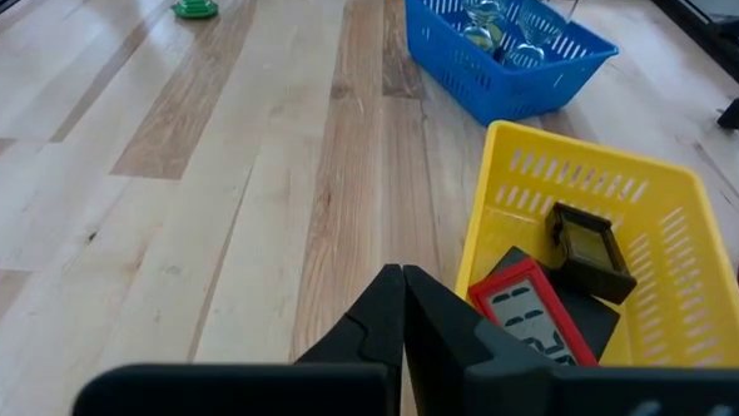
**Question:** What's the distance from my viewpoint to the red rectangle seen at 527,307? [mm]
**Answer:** Roughly 188 millimeters from the viewpoint.

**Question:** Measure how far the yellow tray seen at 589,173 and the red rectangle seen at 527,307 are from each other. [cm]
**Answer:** 9.7 centimeters

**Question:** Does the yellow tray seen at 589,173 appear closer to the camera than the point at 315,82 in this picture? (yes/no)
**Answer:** Yes

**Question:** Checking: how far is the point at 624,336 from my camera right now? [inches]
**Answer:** It's roughly 8.2 inches from the lens.

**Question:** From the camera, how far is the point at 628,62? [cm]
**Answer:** It's about 42.4 centimeters away.

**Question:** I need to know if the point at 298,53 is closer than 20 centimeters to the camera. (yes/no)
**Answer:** No

